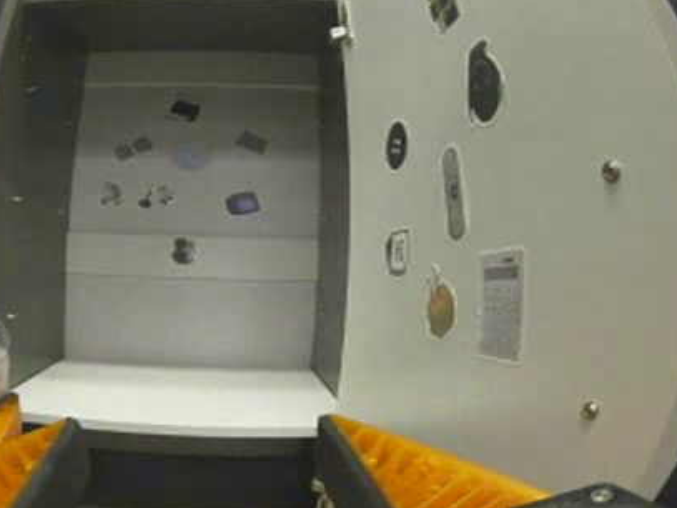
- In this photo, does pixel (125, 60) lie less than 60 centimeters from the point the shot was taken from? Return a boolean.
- True
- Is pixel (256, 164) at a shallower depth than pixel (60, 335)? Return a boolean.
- False
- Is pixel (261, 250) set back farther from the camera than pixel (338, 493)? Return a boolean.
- True
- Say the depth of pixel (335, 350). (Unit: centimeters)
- It's 39.8 centimeters away.
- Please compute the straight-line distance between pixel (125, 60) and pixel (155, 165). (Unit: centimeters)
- They're about 12.3 centimeters apart.
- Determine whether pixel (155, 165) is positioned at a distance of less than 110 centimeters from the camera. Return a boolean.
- True
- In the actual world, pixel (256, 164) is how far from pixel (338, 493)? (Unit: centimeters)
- Close to 39.3 centimeters.
